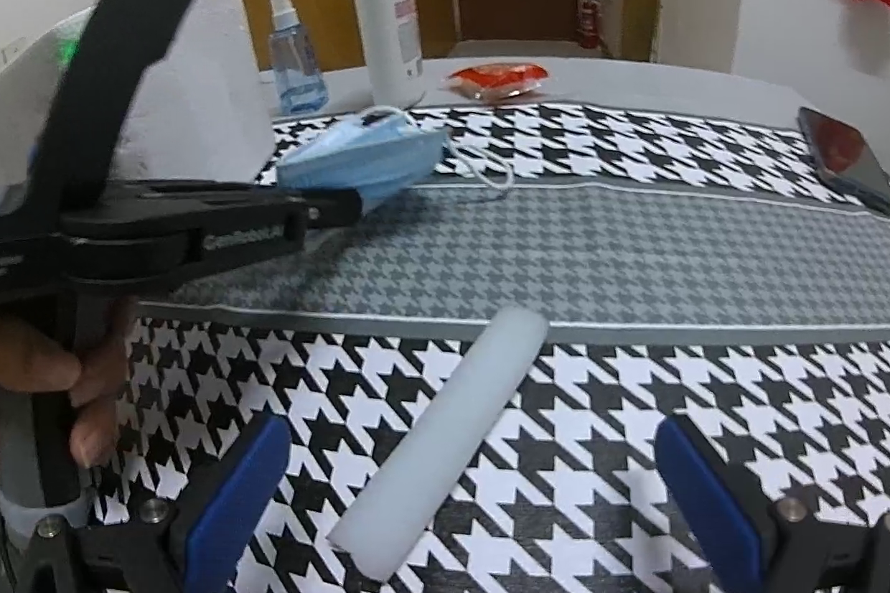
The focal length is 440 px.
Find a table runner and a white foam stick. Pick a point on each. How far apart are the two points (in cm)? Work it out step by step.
Table runner: pixel (614, 246), depth ~ 20.5 cm
White foam stick: pixel (449, 440), depth ~ 13.1 cm
Difference in the image plane ~ 10.2 cm
Depth difference = 20.5 - 13.1 = 7.4 cm
Straight-line distance = sqrt(difference in the image plane**2 + depth difference**2) = sqrt(10.2**2 + 7.4**2) = 12.6 cm
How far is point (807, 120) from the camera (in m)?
0.305
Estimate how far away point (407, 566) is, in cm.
11.2
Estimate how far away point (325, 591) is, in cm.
10.6
